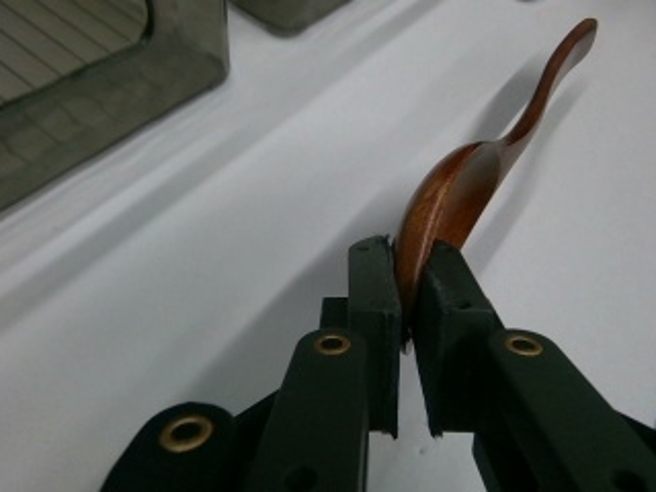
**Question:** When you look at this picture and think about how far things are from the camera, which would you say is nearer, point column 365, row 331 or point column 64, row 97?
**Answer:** Point column 365, row 331

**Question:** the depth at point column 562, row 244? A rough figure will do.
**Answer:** 6 inches

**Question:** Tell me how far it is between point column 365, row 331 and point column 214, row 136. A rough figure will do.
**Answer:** 5 inches

